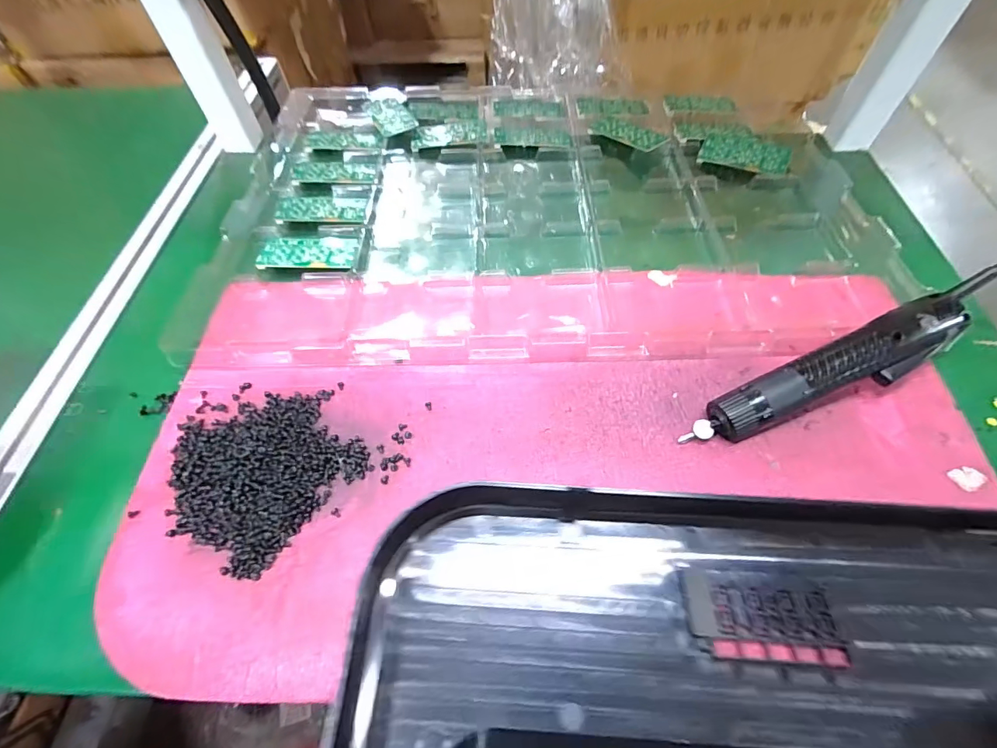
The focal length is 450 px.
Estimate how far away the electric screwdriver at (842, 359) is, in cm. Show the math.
Edges: (682, 442), (962, 303)
Real size across the view ~ 23.2 cm
Size in pixels = sqrt((962 - 682)**2 + (442 - 303)**2) = 313 px
Distance from the camera = focal length * real size / size in pixels = 450 * 23.2 / 313 = 33.4 cm
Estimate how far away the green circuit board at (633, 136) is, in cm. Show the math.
Edges: (592, 122), (662, 145)
Real size across the view ~ 9.1 cm
Size in pixels = sqrt((662 - 592)**2 + (145 - 122)**2) = 74 px
Distance from the camera = focal length * real size / size in pixels = 450 * 9.1 / 74 = 55.3 cm
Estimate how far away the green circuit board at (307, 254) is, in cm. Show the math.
Edges: (258, 253), (357, 254)
Real size across the view ~ 9.8 cm
Size in pixels = sqrt((357 - 258)**2 + (254 - 253)**2) = 99 px
Distance from the camera = focal length * real size / size in pixels = 450 * 9.8 / 99 = 44.5 cm
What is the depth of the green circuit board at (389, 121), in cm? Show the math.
Edges: (375, 99), (394, 137)
Real size across the view ~ 5.4 cm
Size in pixels = sqrt((394 - 375)**2 + (137 - 99)**2) = 42 px
Distance from the camera = focal length * real size / size in pixels = 450 * 5.4 / 42 = 57.9 cm
